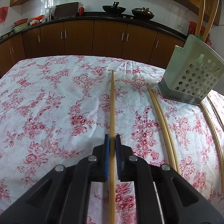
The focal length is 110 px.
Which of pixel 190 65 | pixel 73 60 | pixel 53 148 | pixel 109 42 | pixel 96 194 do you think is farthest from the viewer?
pixel 109 42

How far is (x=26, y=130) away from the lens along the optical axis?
0.371 feet

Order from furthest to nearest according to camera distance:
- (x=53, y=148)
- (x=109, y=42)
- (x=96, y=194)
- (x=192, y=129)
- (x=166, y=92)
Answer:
(x=109, y=42)
(x=166, y=92)
(x=192, y=129)
(x=53, y=148)
(x=96, y=194)

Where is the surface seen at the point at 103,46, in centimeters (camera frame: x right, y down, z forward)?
(-10.6, -79.6, 109.9)

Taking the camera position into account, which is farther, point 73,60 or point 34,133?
point 73,60

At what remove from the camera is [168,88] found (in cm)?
18.8

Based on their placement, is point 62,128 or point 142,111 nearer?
point 62,128

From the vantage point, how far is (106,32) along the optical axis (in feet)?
3.160

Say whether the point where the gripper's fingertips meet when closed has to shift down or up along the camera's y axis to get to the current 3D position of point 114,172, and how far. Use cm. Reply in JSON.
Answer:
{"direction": "down", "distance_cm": 2.9}

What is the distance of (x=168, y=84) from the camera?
18.6cm

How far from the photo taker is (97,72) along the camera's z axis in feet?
0.724

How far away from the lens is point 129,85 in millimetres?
205

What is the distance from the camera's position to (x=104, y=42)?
3.473 feet

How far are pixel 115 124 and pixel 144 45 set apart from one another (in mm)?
1295

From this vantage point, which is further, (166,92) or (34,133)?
(166,92)

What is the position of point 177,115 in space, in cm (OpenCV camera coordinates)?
(12.3, 0.7, 17.2)

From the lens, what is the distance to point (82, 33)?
0.954 m

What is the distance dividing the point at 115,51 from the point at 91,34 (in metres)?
0.368

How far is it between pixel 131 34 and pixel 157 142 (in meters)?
1.265

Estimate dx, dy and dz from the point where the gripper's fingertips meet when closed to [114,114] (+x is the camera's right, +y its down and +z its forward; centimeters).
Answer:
(0.4, -3.2, 2.3)

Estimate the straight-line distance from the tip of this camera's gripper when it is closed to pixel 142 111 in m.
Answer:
0.071

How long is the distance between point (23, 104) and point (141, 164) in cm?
20.0

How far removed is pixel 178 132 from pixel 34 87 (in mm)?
281

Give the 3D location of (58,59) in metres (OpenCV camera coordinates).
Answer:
(-0.156, -0.152, 0.250)

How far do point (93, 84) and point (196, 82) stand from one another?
20.8cm

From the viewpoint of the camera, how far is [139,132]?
0.140 metres

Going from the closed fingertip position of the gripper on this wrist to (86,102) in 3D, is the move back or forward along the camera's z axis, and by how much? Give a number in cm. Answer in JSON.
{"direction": "forward", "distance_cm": 3.0}
